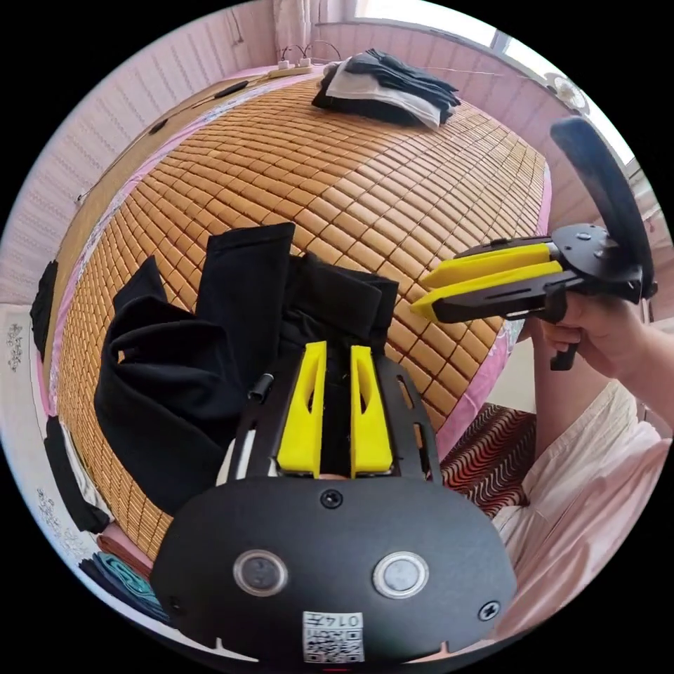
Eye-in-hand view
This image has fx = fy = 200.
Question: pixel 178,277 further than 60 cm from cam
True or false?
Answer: false

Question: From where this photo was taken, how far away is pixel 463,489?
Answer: roughly 31.3 cm

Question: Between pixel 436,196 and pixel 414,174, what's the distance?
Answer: roughly 5.5 cm

